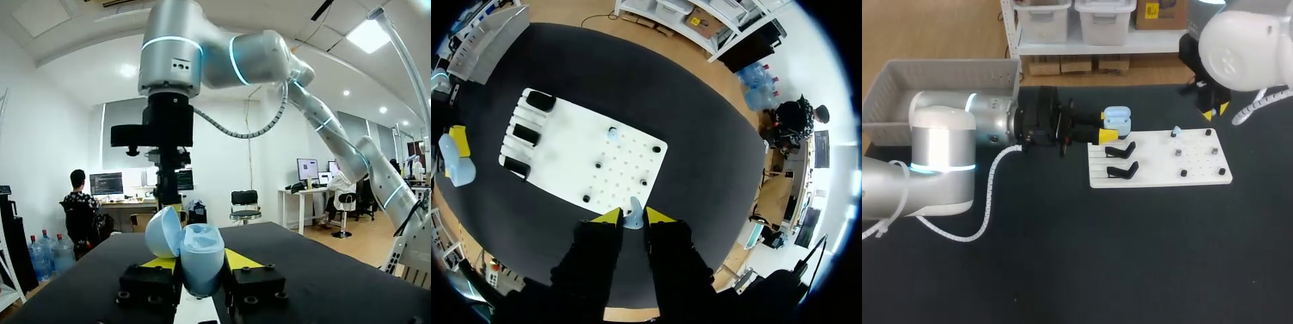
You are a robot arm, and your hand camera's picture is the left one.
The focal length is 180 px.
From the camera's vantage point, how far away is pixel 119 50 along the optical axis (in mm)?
1554

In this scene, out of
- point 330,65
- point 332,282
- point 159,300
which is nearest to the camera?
point 159,300

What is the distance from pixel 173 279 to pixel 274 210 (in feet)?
9.751

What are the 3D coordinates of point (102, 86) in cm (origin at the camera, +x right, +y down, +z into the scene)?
(-164.6, -120.4, 217.2)

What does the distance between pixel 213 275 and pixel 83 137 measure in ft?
10.897

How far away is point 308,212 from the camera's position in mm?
2929

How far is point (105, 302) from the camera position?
19.3cm

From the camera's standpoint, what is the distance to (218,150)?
2993mm

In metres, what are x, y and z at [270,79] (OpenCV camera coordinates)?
(0.096, -0.144, 0.280)

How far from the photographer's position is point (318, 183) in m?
2.648

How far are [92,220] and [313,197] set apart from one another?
350.7cm

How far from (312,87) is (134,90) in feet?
9.813

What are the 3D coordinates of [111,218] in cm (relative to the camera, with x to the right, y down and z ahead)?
(-137.0, 72.0, 202.3)

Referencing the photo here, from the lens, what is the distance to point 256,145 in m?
3.127

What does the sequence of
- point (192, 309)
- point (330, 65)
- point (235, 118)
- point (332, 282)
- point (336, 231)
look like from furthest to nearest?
point (235, 118), point (336, 231), point (330, 65), point (332, 282), point (192, 309)

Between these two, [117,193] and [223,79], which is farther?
[117,193]

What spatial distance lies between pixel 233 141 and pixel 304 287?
113.58 inches

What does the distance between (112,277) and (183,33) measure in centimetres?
46.9

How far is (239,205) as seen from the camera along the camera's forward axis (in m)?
2.170

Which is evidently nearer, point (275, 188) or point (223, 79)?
point (223, 79)

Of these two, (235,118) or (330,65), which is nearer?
(330,65)

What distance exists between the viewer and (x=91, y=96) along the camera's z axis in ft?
7.705

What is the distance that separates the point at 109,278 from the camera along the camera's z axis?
275 millimetres
